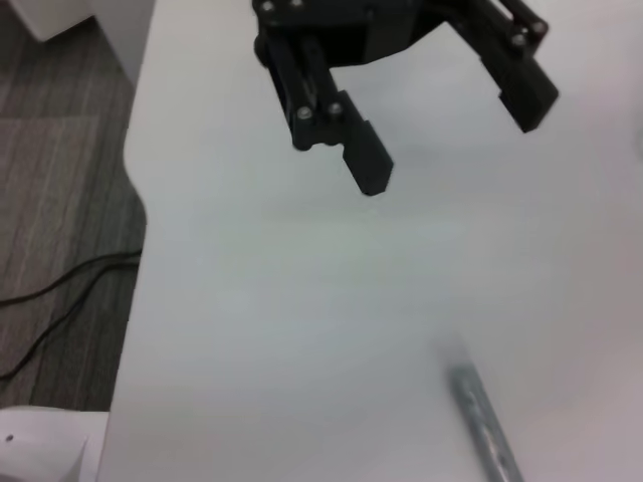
<question>How far is the spot at (119, 81) from me, looking through this camera in millimeters? Roughly is fine. Digits only.</question>
<answer>1503</answer>
<question>Say which is more distant from the camera: the spot at (199, 73) or the spot at (376, 417).</question>
<answer>spot at (199, 73)</answer>
<question>depth of the spot at (616, 465)
Give it in millimeters. Roughly is fine. Digits only.</question>
<answer>272</answer>
<question>When you look at this photo, can you tell me which of the two, the spot at (326, 449) or the spot at (185, 29), is positioned farther away from the camera that took it?</question>
<answer>spot at (185, 29)</answer>
<question>Determine whether the spot at (157, 293) is positioned at a distance of less than 700 mm from the camera.</question>
<answer>Yep</answer>
<question>If you measured straight from the spot at (119, 81) to the spot at (376, 417) with a ruler, what would you get in millimeters? Roughly is fine. Digits only.</question>
<answer>1408</answer>
